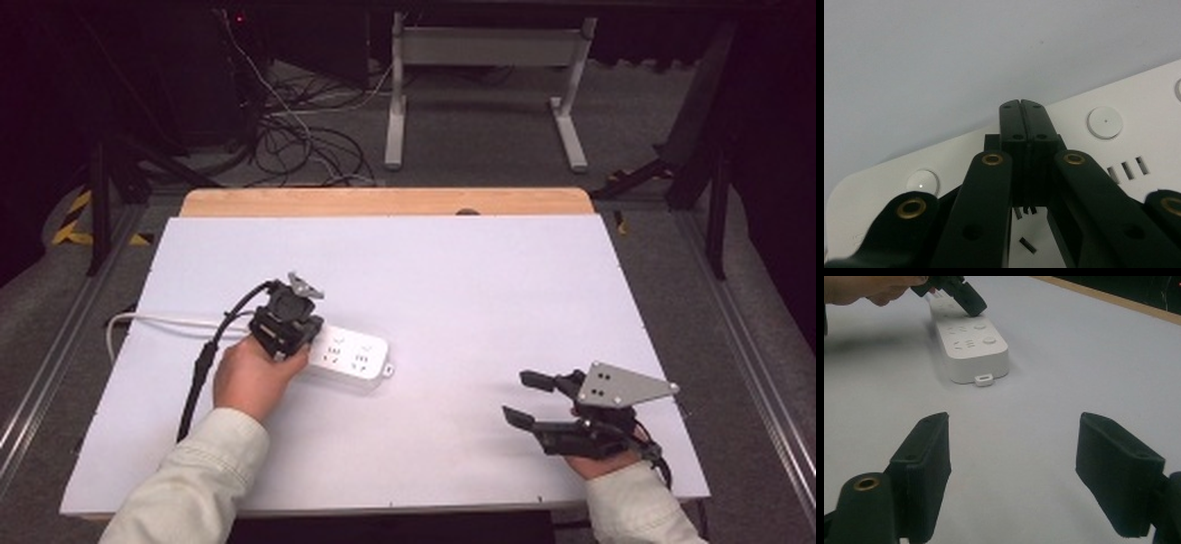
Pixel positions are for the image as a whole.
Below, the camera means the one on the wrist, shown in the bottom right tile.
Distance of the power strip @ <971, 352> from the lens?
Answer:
0.284 meters
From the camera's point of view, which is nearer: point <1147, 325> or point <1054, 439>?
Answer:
point <1054, 439>
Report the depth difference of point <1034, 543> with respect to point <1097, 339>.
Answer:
-0.218 meters
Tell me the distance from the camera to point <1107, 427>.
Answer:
0.089 meters
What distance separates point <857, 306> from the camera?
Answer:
0.474 meters
